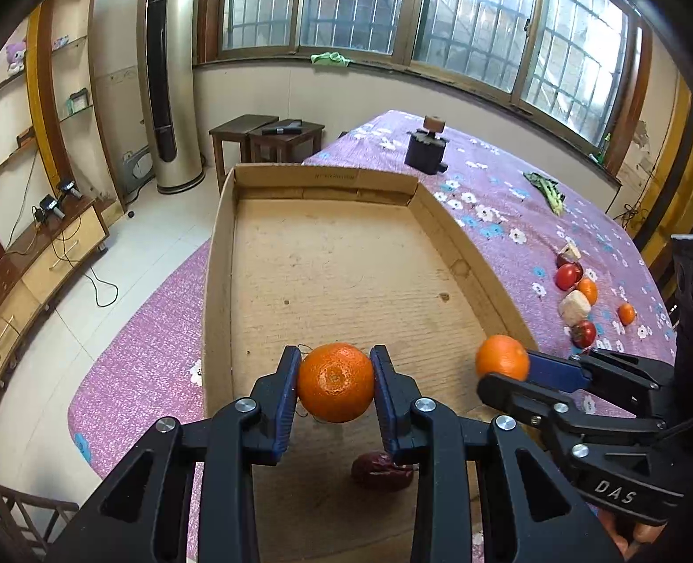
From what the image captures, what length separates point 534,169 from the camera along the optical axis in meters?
0.594

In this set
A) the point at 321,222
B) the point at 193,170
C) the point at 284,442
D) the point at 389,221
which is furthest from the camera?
the point at 193,170

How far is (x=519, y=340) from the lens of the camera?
17.4 cm

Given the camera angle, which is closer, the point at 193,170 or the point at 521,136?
the point at 521,136

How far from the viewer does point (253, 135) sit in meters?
1.164

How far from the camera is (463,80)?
104.3 centimetres

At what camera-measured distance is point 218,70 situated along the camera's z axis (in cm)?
123.2

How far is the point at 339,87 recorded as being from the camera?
1.184 meters

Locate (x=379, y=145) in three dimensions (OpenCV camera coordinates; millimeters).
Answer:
(60, -237, 431)

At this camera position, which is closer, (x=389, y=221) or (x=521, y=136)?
(x=389, y=221)

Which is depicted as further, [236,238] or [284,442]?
[236,238]

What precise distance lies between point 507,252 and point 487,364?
0.219 meters

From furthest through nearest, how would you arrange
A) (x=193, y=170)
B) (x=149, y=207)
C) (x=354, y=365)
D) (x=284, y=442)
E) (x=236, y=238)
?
1. (x=193, y=170)
2. (x=149, y=207)
3. (x=236, y=238)
4. (x=354, y=365)
5. (x=284, y=442)

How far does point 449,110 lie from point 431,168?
1.039m

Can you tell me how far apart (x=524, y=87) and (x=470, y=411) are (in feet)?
5.269

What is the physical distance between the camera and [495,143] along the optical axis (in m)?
1.101

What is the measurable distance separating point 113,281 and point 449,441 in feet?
5.107

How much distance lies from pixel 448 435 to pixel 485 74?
169.1cm

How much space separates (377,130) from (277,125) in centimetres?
101.9

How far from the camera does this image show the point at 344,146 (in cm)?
40.1

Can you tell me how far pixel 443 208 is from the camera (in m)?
0.257

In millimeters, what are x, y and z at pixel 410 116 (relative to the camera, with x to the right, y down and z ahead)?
(183, -462, 650)

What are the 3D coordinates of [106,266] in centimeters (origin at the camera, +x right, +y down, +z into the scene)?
(-131.8, -8.5, 106.3)
